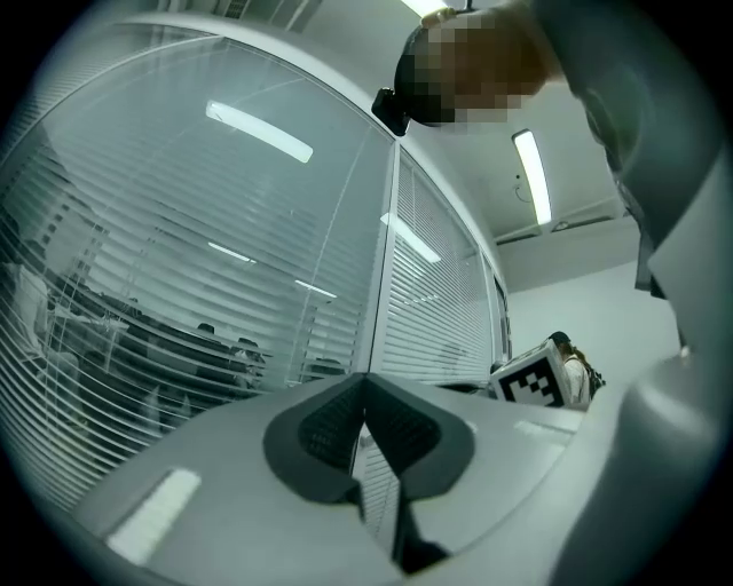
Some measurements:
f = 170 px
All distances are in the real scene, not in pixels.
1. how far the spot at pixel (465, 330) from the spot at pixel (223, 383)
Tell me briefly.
Estimated: 91.1cm.
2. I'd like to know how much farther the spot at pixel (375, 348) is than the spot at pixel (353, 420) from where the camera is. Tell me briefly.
The spot at pixel (375, 348) is farther by 29.0cm.
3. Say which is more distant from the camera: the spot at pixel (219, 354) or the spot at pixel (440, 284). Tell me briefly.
The spot at pixel (440, 284) lies farther out.
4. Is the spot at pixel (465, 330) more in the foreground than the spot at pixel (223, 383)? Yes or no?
no
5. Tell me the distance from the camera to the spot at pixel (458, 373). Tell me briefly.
Somewhere near 65.5cm.
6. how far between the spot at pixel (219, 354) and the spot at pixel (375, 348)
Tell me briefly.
It comes to 29.9cm.
